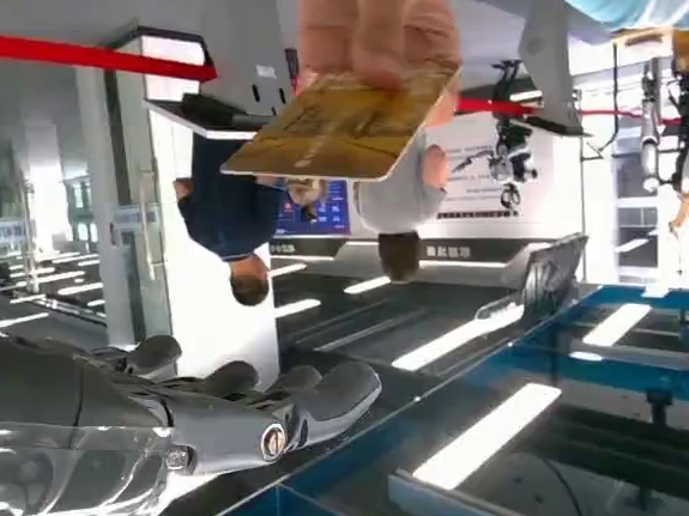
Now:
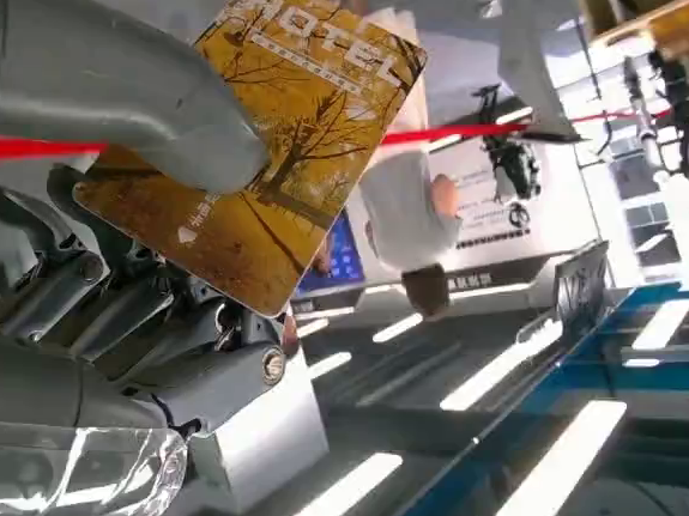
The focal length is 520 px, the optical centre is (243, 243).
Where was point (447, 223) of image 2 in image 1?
[431, 193]
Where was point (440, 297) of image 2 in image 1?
[410, 264]
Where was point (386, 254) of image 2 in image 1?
[367, 213]
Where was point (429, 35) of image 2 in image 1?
out of view
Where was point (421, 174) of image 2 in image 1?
[416, 141]
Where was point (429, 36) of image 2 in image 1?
out of view
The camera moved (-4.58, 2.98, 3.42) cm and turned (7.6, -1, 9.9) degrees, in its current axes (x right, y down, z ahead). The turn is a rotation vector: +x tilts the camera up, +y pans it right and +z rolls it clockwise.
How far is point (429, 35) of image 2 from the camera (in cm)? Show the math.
Same point in image 1: out of view, so can't triangulate
Estimated depth ≈ 346.9 cm
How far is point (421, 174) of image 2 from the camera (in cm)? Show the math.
Same point in image 1: (416, 141)
Lens distortion: small
Without the rotation = (416, 141) rotated by (-7.6, 1, -9.9) degrees = (408, 182)
Parallax in x = 408 - 421 = -13 px
Pixels from centre = 408 - 243 = 165 px
Depth = (focal length * move right - pixels from centre * move ahead) / parallax = (520 * (-4.58) - 165 * 3.42) / (-13) = (-2381.6 - 564.3) / (-13) = -2945.9 / (-13) = 226.6 cm
